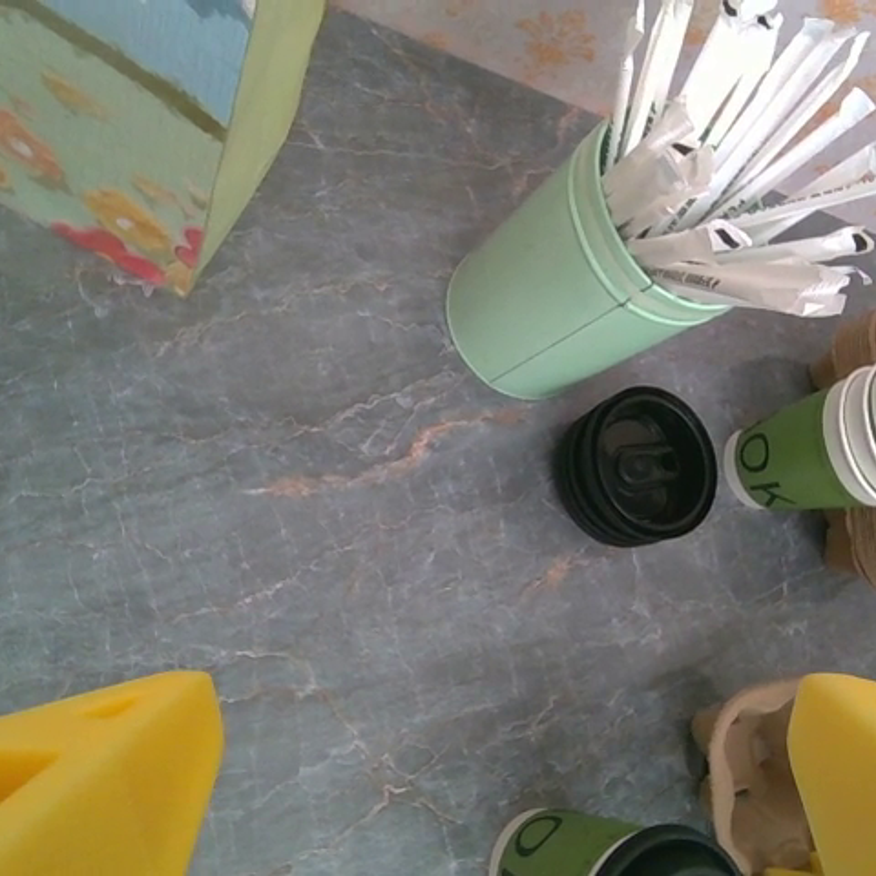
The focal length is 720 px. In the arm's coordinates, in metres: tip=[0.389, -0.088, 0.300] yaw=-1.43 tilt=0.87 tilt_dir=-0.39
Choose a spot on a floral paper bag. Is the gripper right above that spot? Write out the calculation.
Floral paper bag: pixel (128, 123)
Going straight down, the gripper lands at: (198, 656)
Offset right in the picture ~ -0.057 m
Offset up in the picture ~ 0.190 m
Picture right, in the arm's axes = (cos(yaw), sin(yaw)) = (cos(-1.43), sin(-1.43)) = (0.140, -0.990)
Picture up, in the arm's axes = (-sin(yaw), cos(yaw)) = (0.990, 0.140)
Move = offset right * picture right + offset up * picture up = -0.057 * (0.140, -0.990) + 0.190 * (0.990, 0.140) = (0.180, 0.083) m
Goal = tip + move = (0.389, -0.088) + (0.180, 0.083) = (0.569, -0.005) m
Distance to move = sqrt(0.180**2 + 0.083**2) = 0.198 m
Lined up (within 0.02 m)? 0.198 >= 0.02, so no
